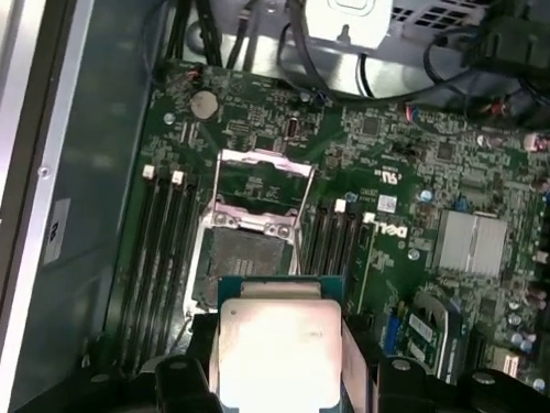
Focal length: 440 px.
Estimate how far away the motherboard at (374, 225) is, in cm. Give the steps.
Real span ≈ 30.2 cm
Endpoints: (128, 215), (539, 233)
Span in pixels = √((539 − 128)² + (233 − 215)²) = 411 px
Depth = focal length × real span / span in pixels = 440 × 30.2 / 411 = 32.3 cm
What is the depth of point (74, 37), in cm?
17.0
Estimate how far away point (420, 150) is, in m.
0.321
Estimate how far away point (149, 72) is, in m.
0.288
